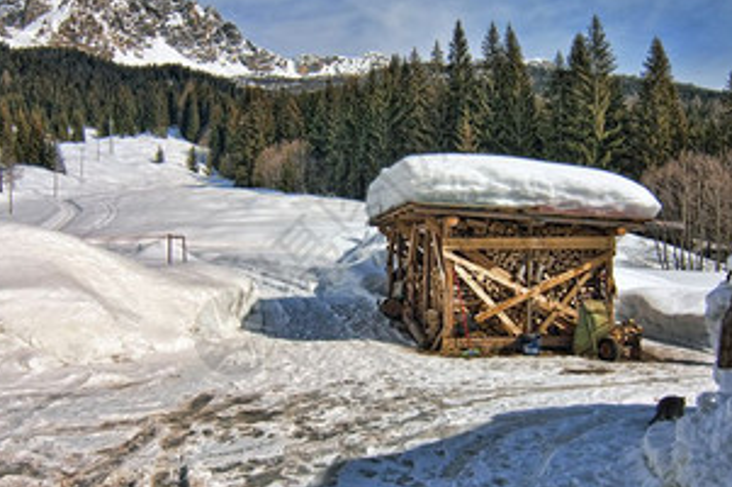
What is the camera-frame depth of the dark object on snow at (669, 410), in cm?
555.9
